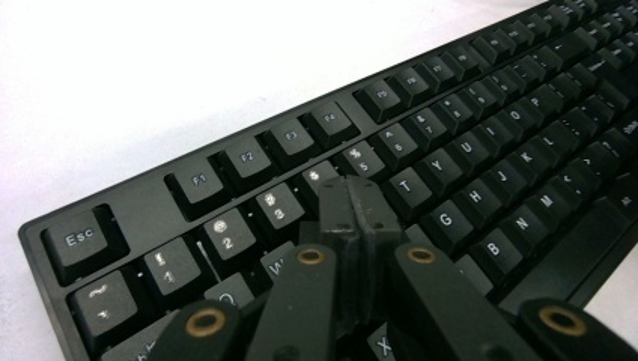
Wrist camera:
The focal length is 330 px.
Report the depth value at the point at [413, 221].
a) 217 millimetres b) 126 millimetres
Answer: b)
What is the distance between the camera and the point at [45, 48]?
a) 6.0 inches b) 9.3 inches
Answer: a)
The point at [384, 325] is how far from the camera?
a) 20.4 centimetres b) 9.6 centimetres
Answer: b)
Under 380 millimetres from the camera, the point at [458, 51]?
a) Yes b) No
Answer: a)
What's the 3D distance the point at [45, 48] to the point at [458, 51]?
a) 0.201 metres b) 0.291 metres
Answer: a)
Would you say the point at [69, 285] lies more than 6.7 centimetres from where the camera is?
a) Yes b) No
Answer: a)
